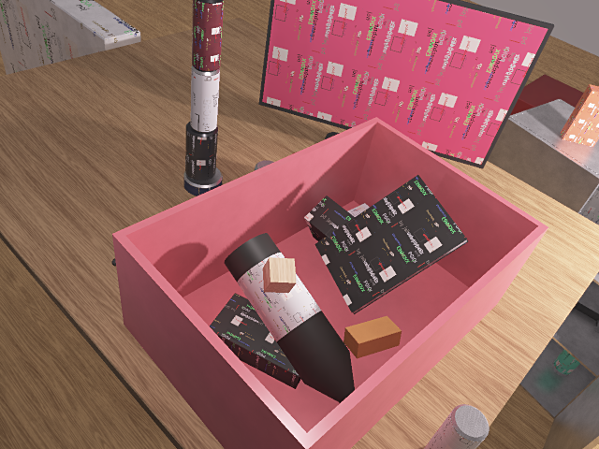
depth at the point at 420,309 (centimeters): 101
closest between the monitor located at 402,67 and the point at 532,190: monitor located at 402,67
the point at 439,99 depth estimate (centimeters): 118
sensor-to-bottle located at 294,322 distance (centimeters): 80
the can located at 204,100 depth (centimeters): 100
Euclidean the monitor located at 402,67–the can located at 204,100 (centimeters): 45
